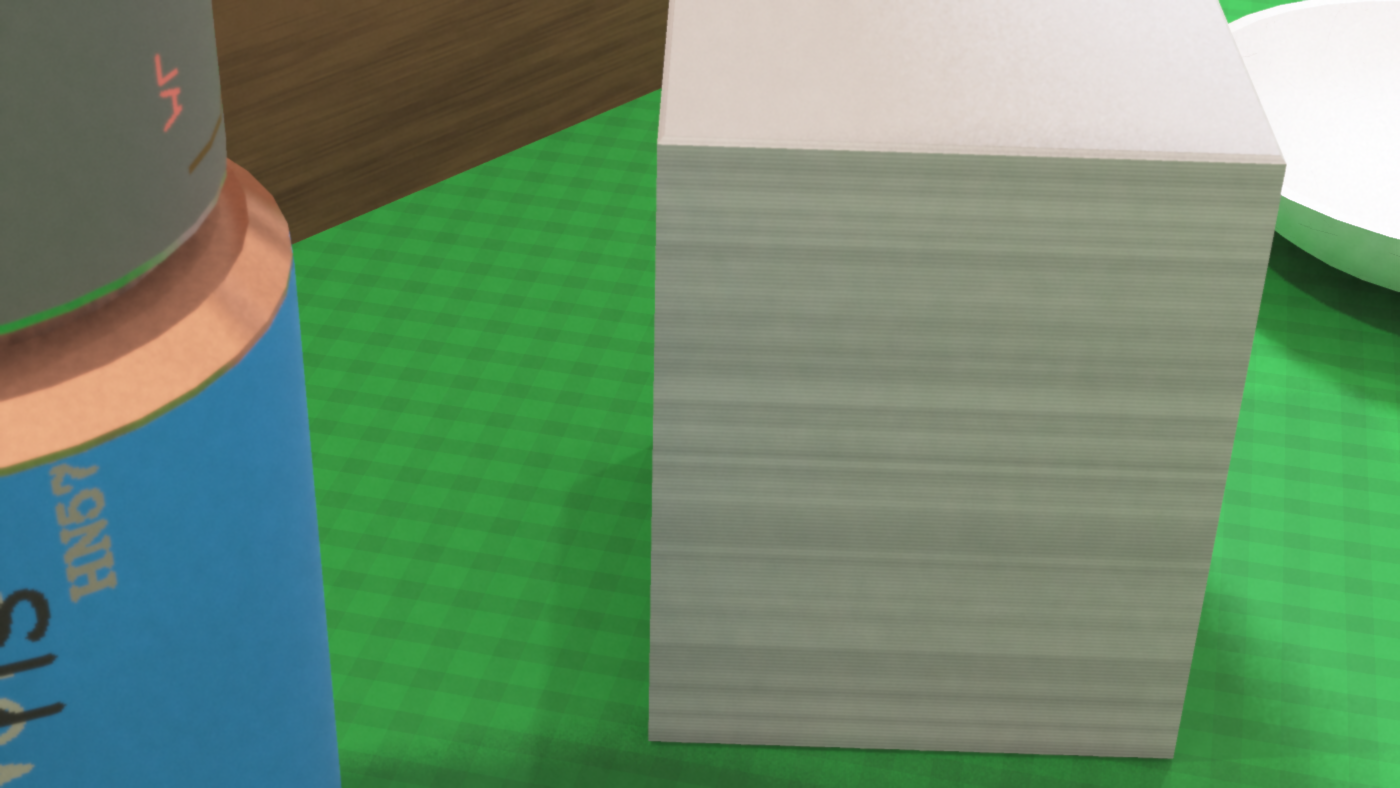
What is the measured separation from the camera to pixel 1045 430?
289 mm

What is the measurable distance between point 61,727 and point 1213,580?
8.02 inches

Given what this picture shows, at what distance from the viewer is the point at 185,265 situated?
216 mm

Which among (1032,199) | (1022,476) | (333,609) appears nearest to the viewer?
(1032,199)

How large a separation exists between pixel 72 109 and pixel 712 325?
0.11 meters

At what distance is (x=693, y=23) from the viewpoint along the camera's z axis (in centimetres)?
29.5

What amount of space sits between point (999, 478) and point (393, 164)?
0.20 meters

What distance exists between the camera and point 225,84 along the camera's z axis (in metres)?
0.41

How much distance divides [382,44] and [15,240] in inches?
9.72

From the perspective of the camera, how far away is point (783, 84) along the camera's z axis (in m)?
0.28

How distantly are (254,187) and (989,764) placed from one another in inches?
5.69

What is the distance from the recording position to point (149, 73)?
20.0cm

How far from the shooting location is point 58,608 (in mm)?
205

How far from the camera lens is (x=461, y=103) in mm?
457

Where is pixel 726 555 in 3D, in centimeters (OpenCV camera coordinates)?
(0.4, 2.2, 30.2)

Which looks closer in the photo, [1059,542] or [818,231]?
[818,231]

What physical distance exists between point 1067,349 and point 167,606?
4.82 inches

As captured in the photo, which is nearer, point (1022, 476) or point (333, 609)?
point (1022, 476)

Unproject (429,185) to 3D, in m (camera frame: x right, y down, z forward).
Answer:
(-0.056, -0.043, 0.460)

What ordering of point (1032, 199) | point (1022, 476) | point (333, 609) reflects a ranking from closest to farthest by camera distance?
point (1032, 199), point (1022, 476), point (333, 609)

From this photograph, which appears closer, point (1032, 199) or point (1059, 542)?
point (1032, 199)

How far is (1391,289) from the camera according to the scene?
0.42 m

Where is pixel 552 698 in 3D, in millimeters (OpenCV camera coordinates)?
(-22, 45, 329)
